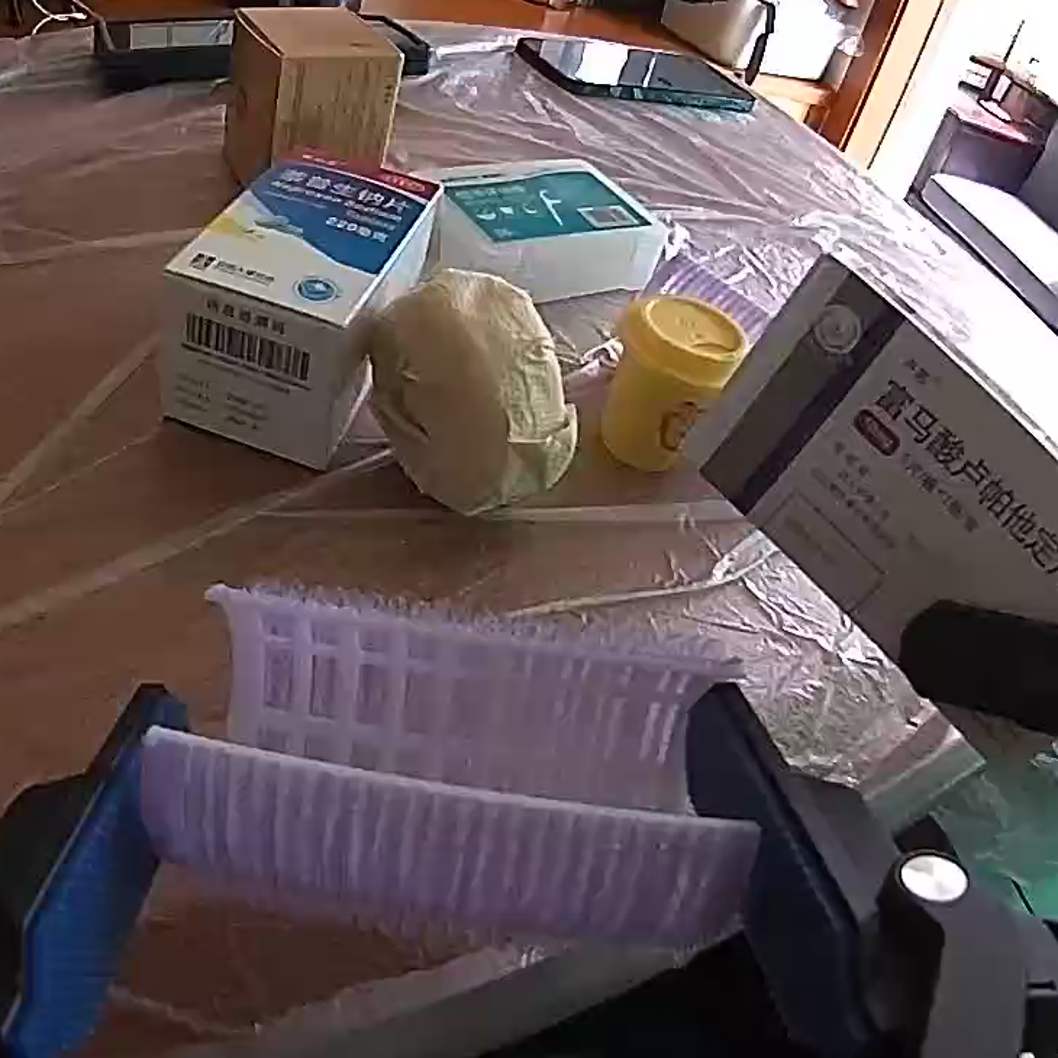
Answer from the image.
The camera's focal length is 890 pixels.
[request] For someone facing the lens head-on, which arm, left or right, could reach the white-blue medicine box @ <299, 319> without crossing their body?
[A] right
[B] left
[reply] A
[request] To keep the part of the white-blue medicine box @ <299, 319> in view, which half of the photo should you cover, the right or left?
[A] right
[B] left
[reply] A
